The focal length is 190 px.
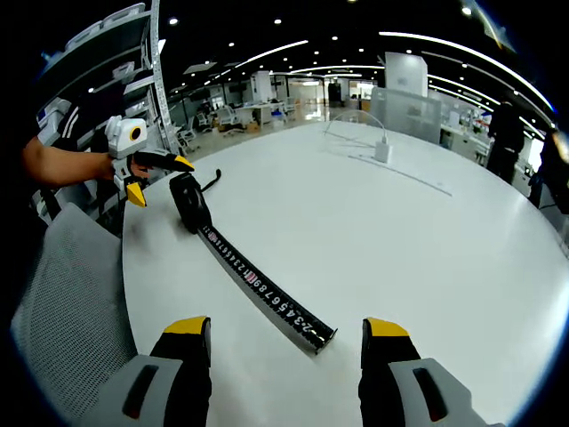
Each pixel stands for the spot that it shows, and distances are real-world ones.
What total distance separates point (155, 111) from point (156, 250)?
4.841 feet

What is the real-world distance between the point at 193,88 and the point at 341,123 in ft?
18.82

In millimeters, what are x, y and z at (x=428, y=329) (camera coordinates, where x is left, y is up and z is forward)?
(-142, -102, 127)

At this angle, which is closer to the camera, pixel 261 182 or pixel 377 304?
pixel 377 304

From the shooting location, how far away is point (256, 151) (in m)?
0.56

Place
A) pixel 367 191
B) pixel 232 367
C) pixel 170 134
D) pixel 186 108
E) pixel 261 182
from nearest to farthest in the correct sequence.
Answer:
pixel 232 367
pixel 367 191
pixel 261 182
pixel 170 134
pixel 186 108

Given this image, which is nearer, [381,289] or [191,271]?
[381,289]

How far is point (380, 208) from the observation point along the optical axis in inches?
11.02

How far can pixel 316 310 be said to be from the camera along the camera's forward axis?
6.59 inches

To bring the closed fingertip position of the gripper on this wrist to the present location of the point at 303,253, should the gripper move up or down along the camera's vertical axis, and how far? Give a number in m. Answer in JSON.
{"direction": "up", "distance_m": 0.031}

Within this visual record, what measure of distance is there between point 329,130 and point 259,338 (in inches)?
33.06

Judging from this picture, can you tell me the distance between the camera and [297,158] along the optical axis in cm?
47.1

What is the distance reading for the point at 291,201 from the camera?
12.36 inches

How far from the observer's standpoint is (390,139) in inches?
25.21

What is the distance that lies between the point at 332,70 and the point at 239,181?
21.146ft

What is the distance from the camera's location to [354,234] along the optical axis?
0.24 meters

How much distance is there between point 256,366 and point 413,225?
0.909 ft

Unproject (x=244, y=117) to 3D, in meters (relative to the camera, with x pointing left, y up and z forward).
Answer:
(1.024, 2.648, 3.932)

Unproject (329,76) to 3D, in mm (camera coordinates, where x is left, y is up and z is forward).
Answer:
(-1371, 4829, 4472)

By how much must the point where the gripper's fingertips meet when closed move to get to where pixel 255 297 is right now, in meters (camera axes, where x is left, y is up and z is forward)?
(0.035, -0.009, 0.054)

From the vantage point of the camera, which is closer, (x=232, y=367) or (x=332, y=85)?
(x=232, y=367)

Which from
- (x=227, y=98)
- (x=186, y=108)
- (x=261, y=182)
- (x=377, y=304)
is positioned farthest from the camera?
(x=227, y=98)

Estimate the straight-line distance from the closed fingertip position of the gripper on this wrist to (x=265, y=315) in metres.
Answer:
0.05

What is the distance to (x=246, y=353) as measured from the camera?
0.453 feet

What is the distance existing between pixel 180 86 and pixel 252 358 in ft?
21.08

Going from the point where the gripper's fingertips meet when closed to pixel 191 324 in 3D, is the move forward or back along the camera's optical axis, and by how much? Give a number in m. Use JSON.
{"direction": "back", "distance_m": 0.045}

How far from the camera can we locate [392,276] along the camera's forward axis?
0.604ft
